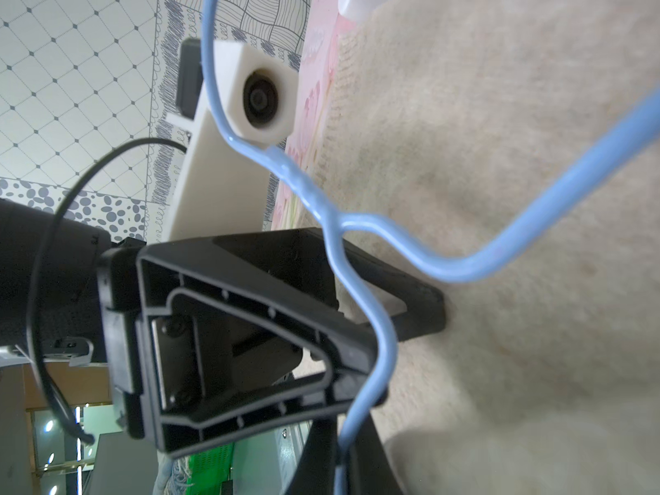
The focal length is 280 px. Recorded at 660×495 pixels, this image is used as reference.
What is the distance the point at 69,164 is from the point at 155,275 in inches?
25.40

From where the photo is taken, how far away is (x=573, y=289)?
0.075 meters

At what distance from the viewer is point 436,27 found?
0.402 ft

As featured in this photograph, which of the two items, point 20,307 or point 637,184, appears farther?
point 20,307

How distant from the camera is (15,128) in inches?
19.54

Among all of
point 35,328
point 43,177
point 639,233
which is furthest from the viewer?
point 43,177

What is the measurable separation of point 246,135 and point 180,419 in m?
0.095

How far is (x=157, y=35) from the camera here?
50.7 cm

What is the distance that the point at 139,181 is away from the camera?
584 millimetres

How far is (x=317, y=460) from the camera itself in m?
0.064

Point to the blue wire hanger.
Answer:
[334, 225]

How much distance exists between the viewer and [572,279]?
0.075m

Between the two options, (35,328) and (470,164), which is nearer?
(470,164)

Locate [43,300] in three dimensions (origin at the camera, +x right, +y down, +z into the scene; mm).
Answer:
(-133, 23, 134)

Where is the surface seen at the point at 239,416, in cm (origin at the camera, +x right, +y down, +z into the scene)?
(-2.7, 4.7, 8.4)

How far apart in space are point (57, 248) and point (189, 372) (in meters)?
0.103

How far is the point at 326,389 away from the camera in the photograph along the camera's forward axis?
0.074 m

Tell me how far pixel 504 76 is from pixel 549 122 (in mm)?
25
